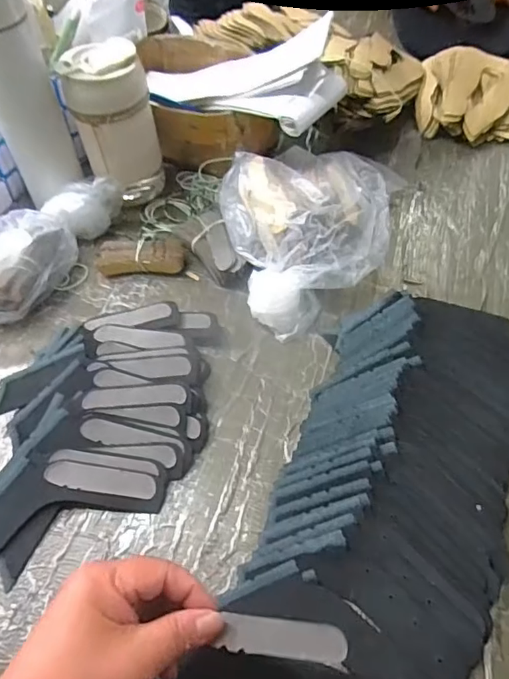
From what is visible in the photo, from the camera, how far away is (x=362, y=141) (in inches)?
25.29

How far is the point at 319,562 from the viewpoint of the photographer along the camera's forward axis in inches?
14.04

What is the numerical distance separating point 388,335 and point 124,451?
0.240 meters

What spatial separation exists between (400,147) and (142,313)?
384 mm

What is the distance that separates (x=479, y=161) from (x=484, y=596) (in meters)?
0.479

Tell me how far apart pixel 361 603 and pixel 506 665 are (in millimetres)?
93

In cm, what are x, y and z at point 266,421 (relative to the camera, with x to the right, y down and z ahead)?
(1.0, 6.9, 43.3)

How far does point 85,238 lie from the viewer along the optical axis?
1.846ft

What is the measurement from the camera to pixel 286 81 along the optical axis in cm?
50.6

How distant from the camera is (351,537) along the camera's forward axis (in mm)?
362

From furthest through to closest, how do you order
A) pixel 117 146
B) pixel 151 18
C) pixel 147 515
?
pixel 151 18 > pixel 117 146 > pixel 147 515

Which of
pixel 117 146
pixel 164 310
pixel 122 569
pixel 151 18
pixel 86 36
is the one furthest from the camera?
pixel 151 18

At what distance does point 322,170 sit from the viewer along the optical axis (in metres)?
0.531

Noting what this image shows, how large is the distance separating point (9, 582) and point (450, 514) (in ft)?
1.046

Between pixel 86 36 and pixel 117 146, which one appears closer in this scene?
pixel 117 146

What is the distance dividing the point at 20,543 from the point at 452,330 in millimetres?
387

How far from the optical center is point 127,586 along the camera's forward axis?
278mm

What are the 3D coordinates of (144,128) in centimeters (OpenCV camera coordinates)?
(-11.6, -22.3, 54.2)

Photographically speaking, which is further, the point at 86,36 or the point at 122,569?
the point at 86,36

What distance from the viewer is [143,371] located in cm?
44.2

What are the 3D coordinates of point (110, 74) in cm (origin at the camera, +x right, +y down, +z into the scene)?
(-13.6, -25.1, 48.6)

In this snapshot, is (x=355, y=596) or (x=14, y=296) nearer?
(x=355, y=596)

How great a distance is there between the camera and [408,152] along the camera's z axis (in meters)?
0.624
